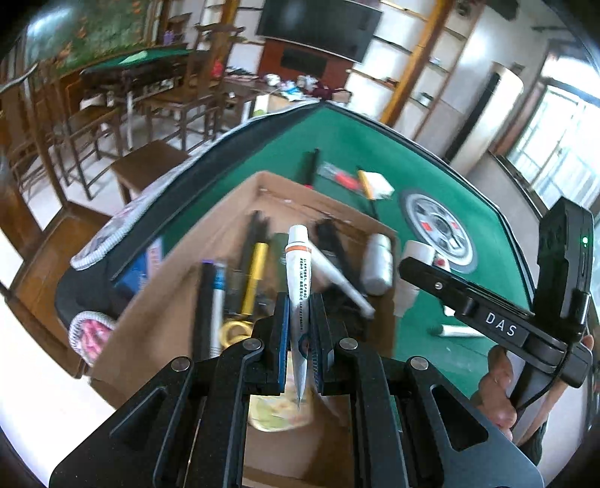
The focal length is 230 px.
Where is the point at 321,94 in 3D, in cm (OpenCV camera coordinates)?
(25.2, -153.0, 197.8)

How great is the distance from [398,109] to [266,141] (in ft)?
7.028

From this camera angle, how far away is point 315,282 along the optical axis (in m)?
0.238

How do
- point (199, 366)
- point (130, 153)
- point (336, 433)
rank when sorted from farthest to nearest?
point (130, 153)
point (336, 433)
point (199, 366)

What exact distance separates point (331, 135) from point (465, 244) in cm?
40.6

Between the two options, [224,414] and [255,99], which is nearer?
[224,414]

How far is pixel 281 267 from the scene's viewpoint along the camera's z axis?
23.8 cm

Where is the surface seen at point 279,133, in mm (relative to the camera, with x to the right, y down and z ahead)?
(-37, -238, 450)

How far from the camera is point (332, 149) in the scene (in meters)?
0.468

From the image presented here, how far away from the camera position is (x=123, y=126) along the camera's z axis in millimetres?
1222

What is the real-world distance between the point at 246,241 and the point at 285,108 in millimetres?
467

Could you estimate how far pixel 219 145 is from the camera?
1.158 ft

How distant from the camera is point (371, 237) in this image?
0.968ft

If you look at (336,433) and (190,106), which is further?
(190,106)

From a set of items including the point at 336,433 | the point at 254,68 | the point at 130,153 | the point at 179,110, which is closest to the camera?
the point at 336,433

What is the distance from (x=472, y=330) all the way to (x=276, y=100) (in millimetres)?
2217

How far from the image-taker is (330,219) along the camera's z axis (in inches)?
11.78

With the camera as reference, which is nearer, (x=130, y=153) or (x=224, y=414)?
(x=224, y=414)

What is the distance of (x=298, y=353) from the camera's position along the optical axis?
10.6 cm

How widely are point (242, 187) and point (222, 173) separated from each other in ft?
0.265

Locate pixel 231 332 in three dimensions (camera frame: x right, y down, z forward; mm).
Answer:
(-54, 71, 175)

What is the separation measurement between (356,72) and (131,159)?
7.228 feet

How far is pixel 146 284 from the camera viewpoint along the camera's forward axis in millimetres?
147
